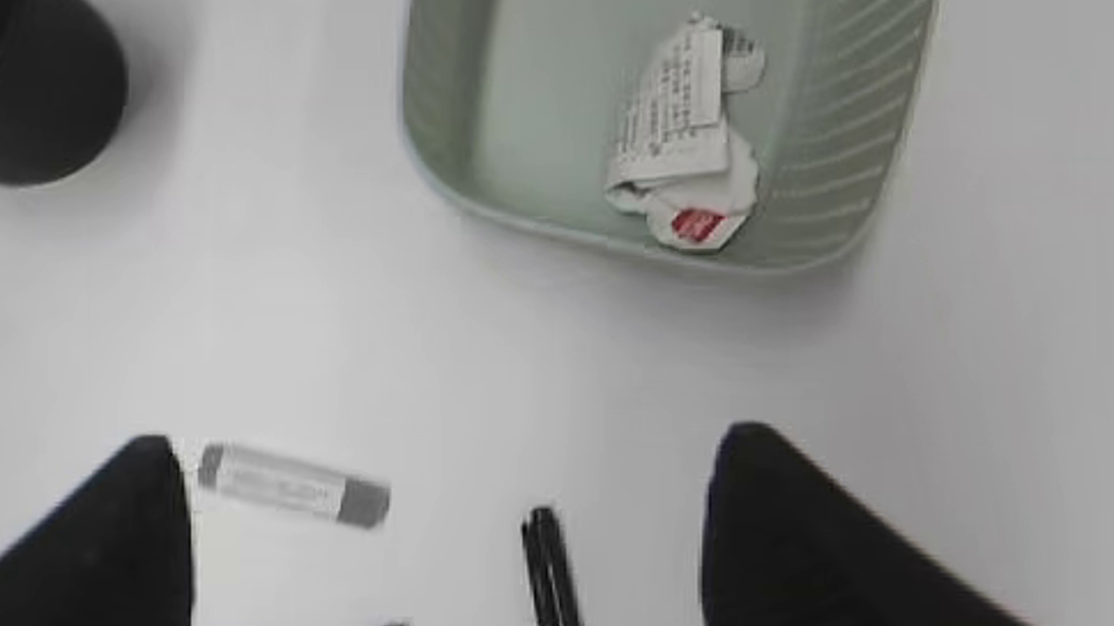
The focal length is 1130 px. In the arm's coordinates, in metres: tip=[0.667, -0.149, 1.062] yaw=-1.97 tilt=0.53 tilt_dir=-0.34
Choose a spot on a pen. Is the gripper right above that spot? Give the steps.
Pen: pixel (555, 601)
Going straight down, the gripper lands at: (466, 439)
Offset right in the picture ~ 0.031 m
Offset up in the picture ~ -0.055 m
Picture right, in the arm's axes = (cos(yaw), sin(yaw)) = (cos(-1.97), sin(-1.97)) = (-0.389, -0.921)
Picture up, in the arm's axes = (-sin(yaw), cos(yaw)) = (0.921, -0.389)
Move = offset right * picture right + offset up * picture up = 0.031 * (-0.389, -0.921) + (-0.055) * (0.921, -0.389) = (-0.063, -0.007) m
Target = tip + move = (0.667, -0.149) + (-0.063, -0.007) = (0.604, -0.156) m
Distance to move = sqrt((-0.063)**2 + (-0.007)**2) = 0.063 m
Lined up (within 0.02 m)? 0.063 >= 0.02, so no
